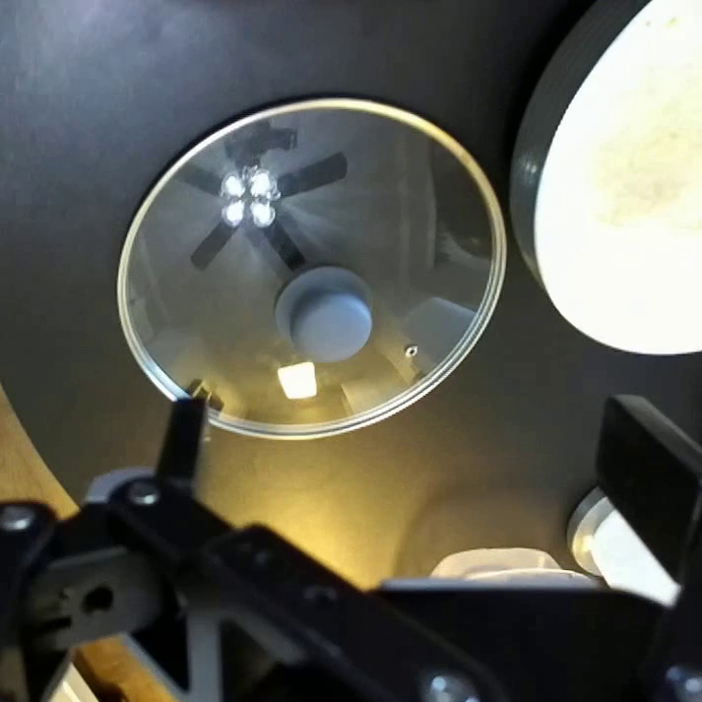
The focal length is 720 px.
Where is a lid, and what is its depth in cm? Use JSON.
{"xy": [313, 259], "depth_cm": 48.7}
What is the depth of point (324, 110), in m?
0.426
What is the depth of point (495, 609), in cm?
9.2
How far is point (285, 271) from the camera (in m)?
0.489
